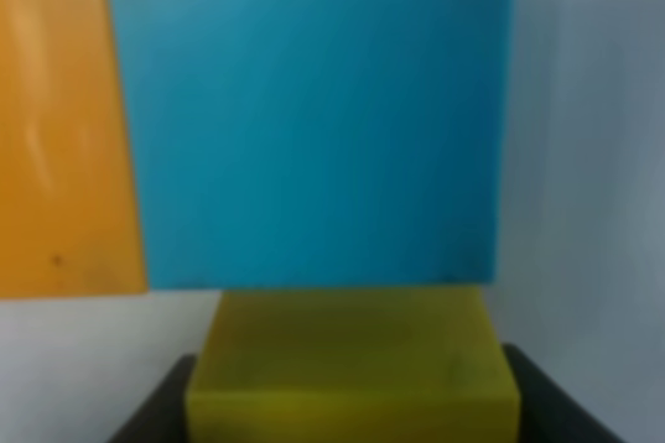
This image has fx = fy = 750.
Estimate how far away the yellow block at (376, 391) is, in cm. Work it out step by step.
Physical span ≈ 4.3 cm
Opposite edges: (187, 391), (517, 391)
Span in the image = 517 − 187 = 330 px
Depth = focal length × physical span ÷ span in the image = 750 × 4.3 ÷ 330 = 9.8 cm
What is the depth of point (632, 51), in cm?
13.1
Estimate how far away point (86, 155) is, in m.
0.084
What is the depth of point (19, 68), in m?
0.081
